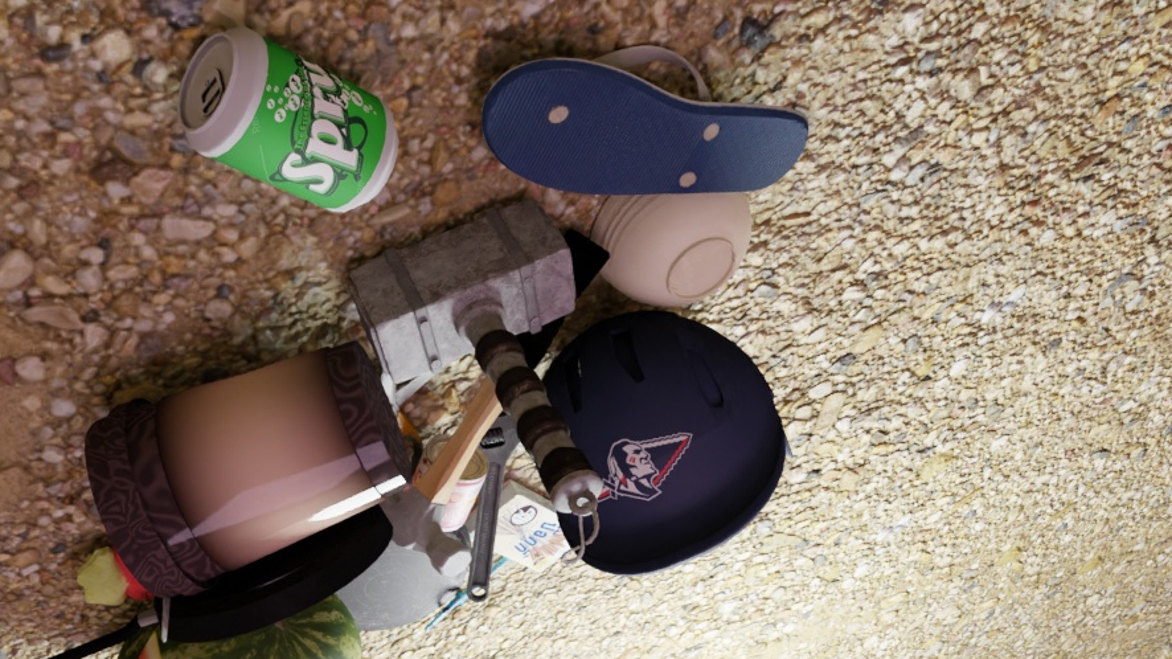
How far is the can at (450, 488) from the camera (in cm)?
120.7
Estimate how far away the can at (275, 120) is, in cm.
84.3
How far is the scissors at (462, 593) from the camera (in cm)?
139.8
